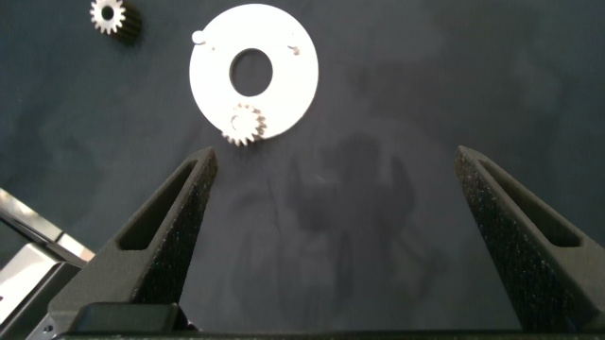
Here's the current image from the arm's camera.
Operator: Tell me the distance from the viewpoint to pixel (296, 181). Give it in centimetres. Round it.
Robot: 33 centimetres
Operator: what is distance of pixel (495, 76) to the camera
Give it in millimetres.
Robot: 292 millimetres
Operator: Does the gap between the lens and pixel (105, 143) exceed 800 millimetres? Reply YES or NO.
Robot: NO
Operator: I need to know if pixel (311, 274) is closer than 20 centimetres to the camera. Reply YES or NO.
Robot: NO
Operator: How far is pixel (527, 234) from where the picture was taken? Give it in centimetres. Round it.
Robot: 8 centimetres
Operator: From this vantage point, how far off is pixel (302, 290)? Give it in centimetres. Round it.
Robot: 34 centimetres
